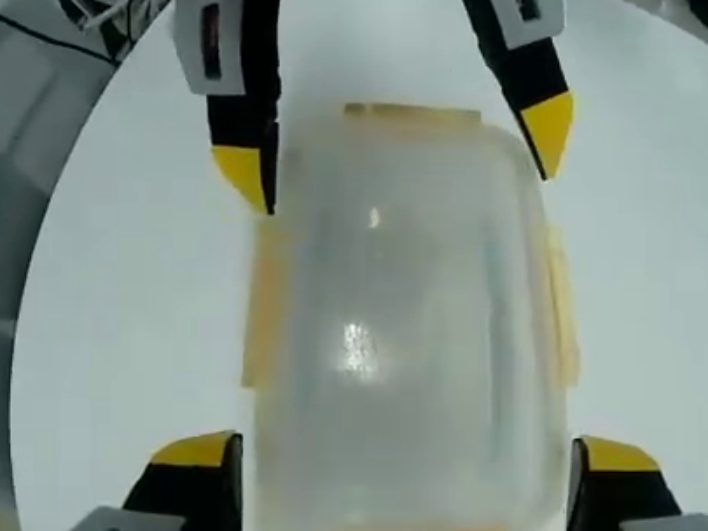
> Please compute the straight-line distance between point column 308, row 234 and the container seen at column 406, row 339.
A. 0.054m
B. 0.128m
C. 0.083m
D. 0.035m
C
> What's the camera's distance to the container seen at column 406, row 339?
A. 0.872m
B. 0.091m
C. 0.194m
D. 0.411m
C
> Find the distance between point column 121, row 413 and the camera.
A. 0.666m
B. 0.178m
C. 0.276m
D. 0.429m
B
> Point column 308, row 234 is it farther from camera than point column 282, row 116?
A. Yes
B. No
B
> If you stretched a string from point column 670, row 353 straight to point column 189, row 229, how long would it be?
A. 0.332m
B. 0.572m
A
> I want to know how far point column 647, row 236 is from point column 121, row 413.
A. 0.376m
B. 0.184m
A
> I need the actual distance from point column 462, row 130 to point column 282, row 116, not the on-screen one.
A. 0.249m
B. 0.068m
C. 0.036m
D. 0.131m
D
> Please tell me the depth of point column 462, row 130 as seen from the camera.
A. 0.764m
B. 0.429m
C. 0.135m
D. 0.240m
D
